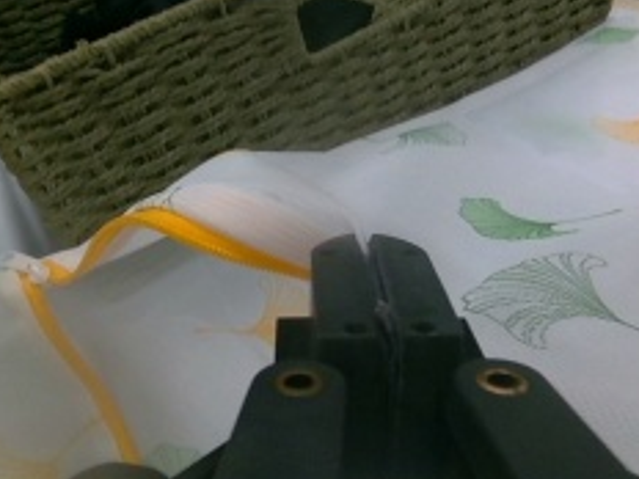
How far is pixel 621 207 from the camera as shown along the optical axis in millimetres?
281

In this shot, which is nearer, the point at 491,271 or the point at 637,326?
the point at 637,326

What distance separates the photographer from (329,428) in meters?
0.064

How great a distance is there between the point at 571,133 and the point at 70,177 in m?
0.257

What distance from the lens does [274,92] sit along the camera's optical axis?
303mm

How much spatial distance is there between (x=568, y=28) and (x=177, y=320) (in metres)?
0.299

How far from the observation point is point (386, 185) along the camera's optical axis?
0.325 m

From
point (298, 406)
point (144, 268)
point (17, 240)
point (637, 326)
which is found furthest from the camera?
point (17, 240)

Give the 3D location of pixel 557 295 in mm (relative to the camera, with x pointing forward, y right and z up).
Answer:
(252, 100, -24)

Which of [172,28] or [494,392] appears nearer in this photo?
[494,392]

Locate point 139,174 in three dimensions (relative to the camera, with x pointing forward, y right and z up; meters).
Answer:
(0.284, -0.086, 0.031)

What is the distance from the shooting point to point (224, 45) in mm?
278

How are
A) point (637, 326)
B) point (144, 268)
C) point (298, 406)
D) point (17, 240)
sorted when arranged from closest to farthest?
point (298, 406), point (637, 326), point (144, 268), point (17, 240)

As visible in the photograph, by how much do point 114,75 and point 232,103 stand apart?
0.194 feet

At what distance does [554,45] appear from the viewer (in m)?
0.380

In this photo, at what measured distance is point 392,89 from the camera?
33.7 centimetres

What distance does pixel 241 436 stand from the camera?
0.203 ft

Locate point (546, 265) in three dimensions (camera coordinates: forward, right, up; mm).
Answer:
(265, 100, -12)

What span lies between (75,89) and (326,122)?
0.130 metres

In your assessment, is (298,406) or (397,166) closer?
(298,406)

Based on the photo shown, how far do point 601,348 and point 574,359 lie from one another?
1.2 cm

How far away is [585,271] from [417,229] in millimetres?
79

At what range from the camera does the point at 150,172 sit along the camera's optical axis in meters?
0.286
